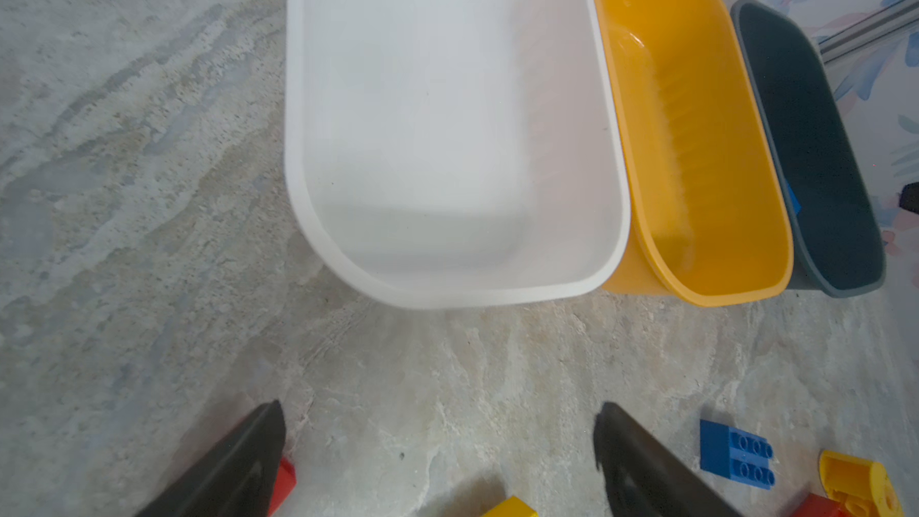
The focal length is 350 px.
Need the vertical delta between the gripper's pointing axis and the blue brick at (735, 452) in end-effector coordinates. Use centimeters. Tell me briefly.
It's 15.6 cm down.
how far forward along the gripper's pointing direction is the white tub at (458, 181) relative to the finger tips
Use centimeters. Tell me briefly.
13.8 cm or so.
Estimate the sideways and vertical offset of the white tub at (458, 181) from the gripper's line of sight. Use centimeters. Tell me briefly.
You'd go 1.4 cm right and 1.5 cm up.
How far apart are the jaw tips and the yellow tub at (707, 251)? Use centimeters. Tell me briefly.
Something like 28.9 cm.
can u tell if the blue brick at (735, 452) is left or right of gripper
Tell me briefly.
Going by the photo, right.
What's the forward offset of the blue brick at (735, 452) from the fingertips along the tool axis? Use centimeters. Tell me briefly.
Roughly 8.6 cm.
